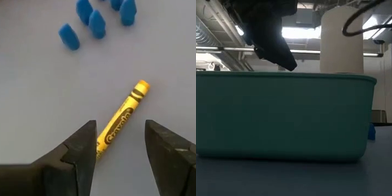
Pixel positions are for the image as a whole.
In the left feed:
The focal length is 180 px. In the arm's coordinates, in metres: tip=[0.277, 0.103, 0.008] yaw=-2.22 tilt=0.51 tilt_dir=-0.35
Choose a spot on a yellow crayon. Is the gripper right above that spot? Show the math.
Yellow crayon: pixel (121, 119)
Spot straight below the gripper: (124, 128)
Offset right in the image ≈ -0.002 m
Offset up in the image ≈ 0.006 m
Image right, in the arm's axes = (cos(yaw), sin(yaw)) = (cos(-2.22), sin(-2.22)) = (-0.605, -0.797)
Image up, in the arm's axes = (-sin(yaw), cos(yaw)) = (0.797, -0.605)
Move = offset right × image right + offset up × image up = -0.002 × (-0.605, -0.797) + 0.006 × (0.797, -0.605) = (0.006, -0.002) m
Target = tip + move = (0.277, 0.103) + (0.006, -0.002) = (0.283, 0.101) m
Distance to move = √(0.006² + (-0.002)²) = 0.006 m
Lined up (within 0.02 m)? 0.006 < 0.02, so yes
